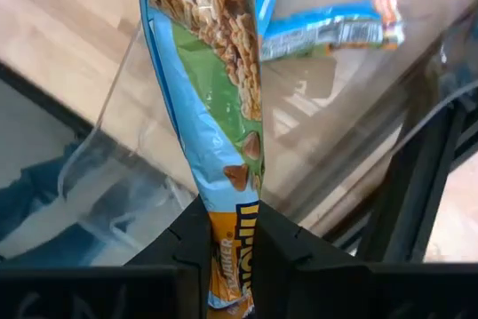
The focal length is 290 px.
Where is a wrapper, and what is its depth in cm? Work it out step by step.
Pixel: (354, 25)
Edges: (264, 35), (401, 22)
Span in the image = sqrt((401 - 264)**2 + (35 - 22)**2) = 138 px
Actual span ~ 9.3 cm
Depth = focal length * actual span / span in the image = 290 * 9.3 / 138 = 19.5 cm
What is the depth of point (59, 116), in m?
0.307
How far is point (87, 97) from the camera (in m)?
0.291
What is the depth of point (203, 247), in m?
0.066
